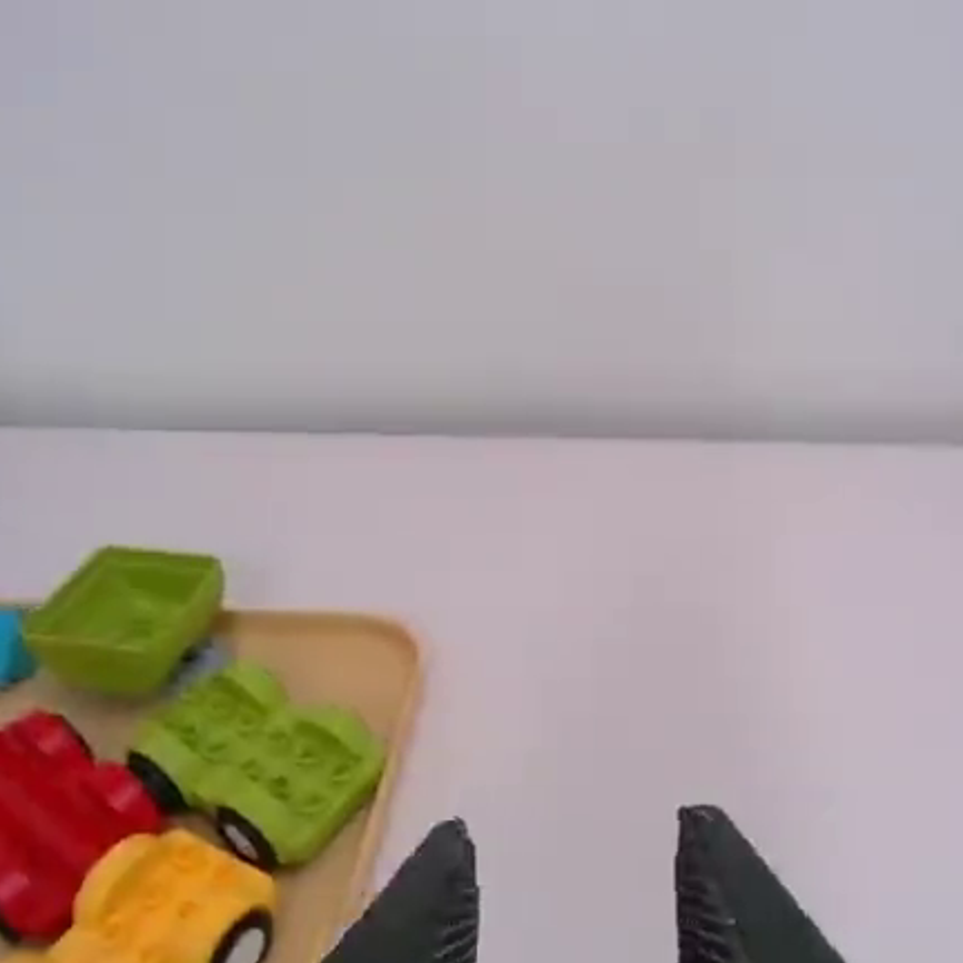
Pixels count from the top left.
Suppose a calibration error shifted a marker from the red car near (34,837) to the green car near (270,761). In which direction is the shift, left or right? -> right
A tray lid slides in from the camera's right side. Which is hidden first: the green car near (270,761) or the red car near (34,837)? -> the green car
